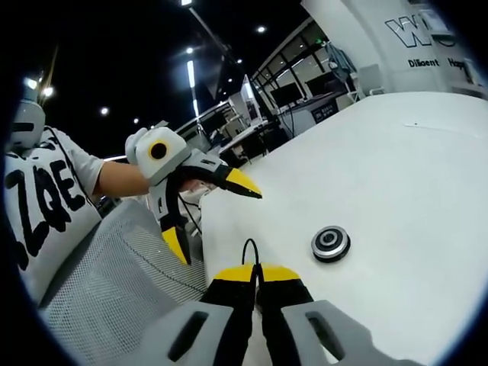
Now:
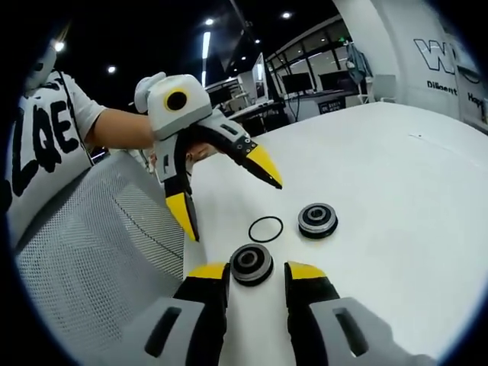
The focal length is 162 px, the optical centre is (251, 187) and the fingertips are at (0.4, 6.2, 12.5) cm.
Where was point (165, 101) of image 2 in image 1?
[149, 152]
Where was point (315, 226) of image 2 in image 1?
[329, 251]
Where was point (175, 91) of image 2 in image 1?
[156, 143]
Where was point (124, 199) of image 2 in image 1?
[140, 246]
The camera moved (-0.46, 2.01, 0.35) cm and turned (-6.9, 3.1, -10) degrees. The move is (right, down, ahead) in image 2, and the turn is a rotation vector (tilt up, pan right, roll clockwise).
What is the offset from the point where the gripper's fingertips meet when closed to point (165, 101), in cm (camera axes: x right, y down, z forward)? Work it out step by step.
Match in image 1: (149, 152)
Lens distortion: too large to triangulate
Depth ≈ 13.2 cm
Right of the camera ≈ -8.9 cm
Down from the camera ≈ -8.9 cm
Offset = (right, down, depth) - fingertips = (-8.9, -8.9, 13.2) - (0.4, 6.2, 12.5) = (-9.3, -15.1, 0.7) cm
If I closed now, would that point be between the fingertips? no
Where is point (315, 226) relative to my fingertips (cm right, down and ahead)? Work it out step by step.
Match in image 1: (329, 251)
Lens distortion: too large to triangulate
Depth ≈ 15.1 cm
Right of the camera ≈ 6.4 cm
Down from the camera ≈ 3.9 cm
Offset = (right, down, depth) - fingertips = (6.4, 3.9, 15.1) - (0.4, 6.2, 12.5) = (6.0, -2.3, 2.6) cm
If I closed now, would that point be between the fingertips? no
